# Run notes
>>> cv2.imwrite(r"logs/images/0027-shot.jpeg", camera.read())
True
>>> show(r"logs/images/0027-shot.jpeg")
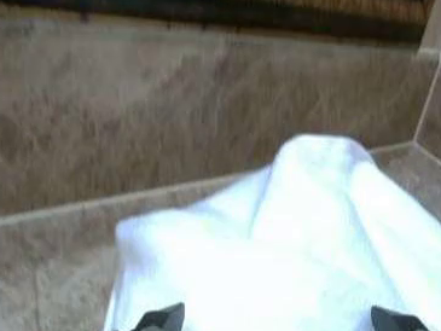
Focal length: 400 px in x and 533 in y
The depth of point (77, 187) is 12.5 inches.
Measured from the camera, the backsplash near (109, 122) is 12.2 inches away.
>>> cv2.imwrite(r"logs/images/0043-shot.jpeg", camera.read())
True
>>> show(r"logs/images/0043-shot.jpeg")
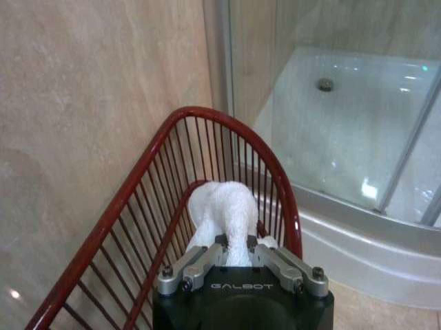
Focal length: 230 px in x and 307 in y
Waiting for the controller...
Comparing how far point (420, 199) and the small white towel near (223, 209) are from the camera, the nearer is the small white towel near (223, 209).
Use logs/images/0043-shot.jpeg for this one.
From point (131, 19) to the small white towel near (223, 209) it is 8.8 inches.
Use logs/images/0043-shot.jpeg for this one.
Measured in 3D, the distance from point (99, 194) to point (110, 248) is 2.6 inches.
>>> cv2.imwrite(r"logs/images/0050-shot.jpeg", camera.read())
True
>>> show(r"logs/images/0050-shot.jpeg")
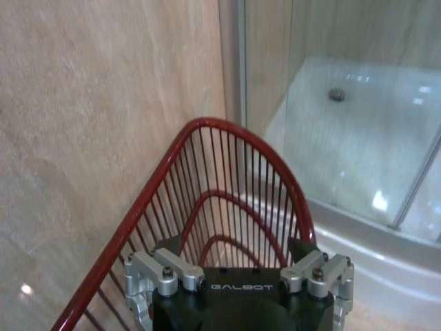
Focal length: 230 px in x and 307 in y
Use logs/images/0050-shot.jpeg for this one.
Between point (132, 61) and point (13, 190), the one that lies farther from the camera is point (132, 61).
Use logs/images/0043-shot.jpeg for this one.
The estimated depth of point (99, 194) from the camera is 12.0 inches.
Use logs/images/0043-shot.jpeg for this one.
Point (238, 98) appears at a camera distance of 19.2 inches.
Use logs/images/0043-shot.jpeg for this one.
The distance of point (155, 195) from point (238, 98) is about 9.2 inches.
